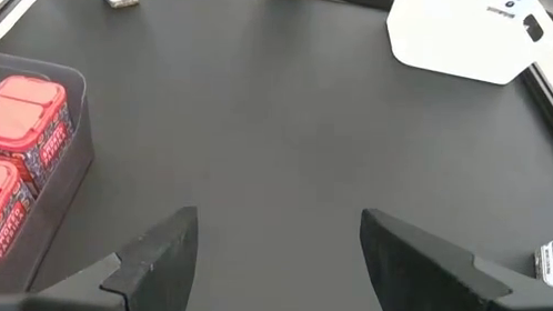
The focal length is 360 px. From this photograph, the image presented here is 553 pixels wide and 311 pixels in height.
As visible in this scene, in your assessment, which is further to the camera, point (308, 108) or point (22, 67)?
point (308, 108)

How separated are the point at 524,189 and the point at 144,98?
0.436 metres

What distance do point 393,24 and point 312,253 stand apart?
398 millimetres

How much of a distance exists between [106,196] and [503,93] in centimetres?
54.1

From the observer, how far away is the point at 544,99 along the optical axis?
1.729 feet

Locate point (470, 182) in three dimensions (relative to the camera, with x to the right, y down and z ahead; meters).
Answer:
(0.212, 0.030, 0.415)

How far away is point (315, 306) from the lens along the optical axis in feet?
0.953

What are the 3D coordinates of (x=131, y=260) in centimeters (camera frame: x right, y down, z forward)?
(-2.9, 2.1, 7.0)

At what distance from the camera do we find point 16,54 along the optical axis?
0.388 m

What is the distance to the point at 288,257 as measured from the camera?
0.312 m

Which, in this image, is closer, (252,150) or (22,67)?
(22,67)

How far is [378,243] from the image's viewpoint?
0.095 metres

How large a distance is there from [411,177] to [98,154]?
32.3 cm

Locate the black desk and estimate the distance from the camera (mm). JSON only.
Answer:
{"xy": [257, 126], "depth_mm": 399}

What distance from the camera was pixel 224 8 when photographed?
535mm

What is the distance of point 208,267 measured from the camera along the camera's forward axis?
0.290 meters

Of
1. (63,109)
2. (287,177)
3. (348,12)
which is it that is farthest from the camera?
(348,12)

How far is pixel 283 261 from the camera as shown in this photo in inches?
12.12
